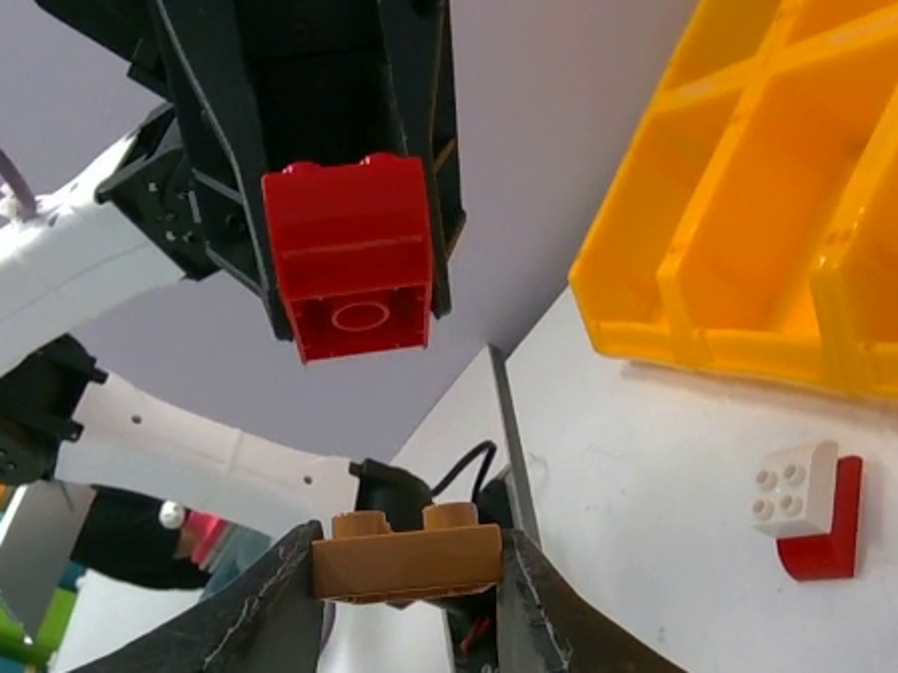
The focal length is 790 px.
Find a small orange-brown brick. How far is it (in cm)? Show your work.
Position in the image: (406, 559)
Edge pixels: (313, 563), (501, 545)
Size in the image = sqrt((501 - 313)**2 + (563 - 545)**2) = 189 px
Actual size ~ 3.0 cm
Distance from the camera = focal length * actual size / size in the image = 790 * 3.0 / 189 = 12.5 cm
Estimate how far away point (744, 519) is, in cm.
44.7
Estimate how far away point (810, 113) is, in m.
0.461
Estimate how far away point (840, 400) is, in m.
0.420
